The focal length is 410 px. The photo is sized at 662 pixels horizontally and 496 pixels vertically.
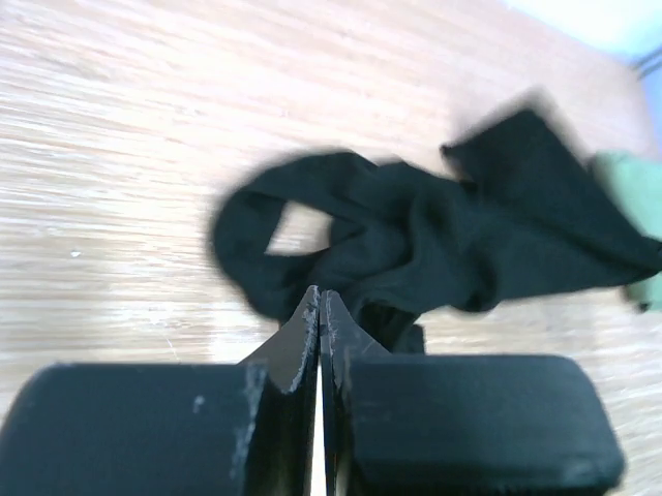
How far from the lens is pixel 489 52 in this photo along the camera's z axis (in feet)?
1.658

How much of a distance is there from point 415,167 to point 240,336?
21.7 cm

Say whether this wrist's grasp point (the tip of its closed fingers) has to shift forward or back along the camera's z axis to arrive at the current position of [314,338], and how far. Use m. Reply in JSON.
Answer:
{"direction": "back", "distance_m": 0.046}

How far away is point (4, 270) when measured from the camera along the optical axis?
0.732 ft

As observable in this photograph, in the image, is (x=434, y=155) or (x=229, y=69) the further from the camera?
(x=434, y=155)

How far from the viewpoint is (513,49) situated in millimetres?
535

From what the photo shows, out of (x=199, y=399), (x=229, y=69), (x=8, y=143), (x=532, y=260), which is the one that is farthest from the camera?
(x=532, y=260)

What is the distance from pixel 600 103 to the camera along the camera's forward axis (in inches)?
24.10

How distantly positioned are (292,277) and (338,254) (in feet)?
0.131

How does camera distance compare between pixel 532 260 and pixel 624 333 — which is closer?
pixel 532 260

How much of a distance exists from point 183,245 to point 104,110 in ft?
0.346

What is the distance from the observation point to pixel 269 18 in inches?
14.01

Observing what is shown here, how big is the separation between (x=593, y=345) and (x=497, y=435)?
0.514 meters

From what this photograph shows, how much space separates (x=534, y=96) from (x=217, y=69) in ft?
1.371

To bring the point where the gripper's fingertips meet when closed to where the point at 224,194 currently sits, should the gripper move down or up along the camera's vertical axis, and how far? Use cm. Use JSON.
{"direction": "up", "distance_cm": 5.9}

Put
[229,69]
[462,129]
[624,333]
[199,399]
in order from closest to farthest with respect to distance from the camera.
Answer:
[199,399] → [229,69] → [462,129] → [624,333]

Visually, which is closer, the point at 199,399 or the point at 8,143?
the point at 199,399

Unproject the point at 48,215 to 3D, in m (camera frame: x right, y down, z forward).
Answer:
(-0.169, -0.021, 0.239)

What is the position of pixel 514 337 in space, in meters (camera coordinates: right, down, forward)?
(0.179, 0.086, 0.396)

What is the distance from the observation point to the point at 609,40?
0.684m

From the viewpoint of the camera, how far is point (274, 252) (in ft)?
0.989

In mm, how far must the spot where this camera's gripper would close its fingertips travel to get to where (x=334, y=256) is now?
160

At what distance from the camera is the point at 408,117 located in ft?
1.330

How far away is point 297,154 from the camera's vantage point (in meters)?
0.333

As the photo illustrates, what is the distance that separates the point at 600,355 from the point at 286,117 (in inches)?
16.77

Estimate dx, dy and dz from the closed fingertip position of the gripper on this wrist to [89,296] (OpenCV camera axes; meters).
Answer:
(-0.141, 0.009, 0.090)

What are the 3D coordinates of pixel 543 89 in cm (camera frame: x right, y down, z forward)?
(28.6, -21.8, 54.4)
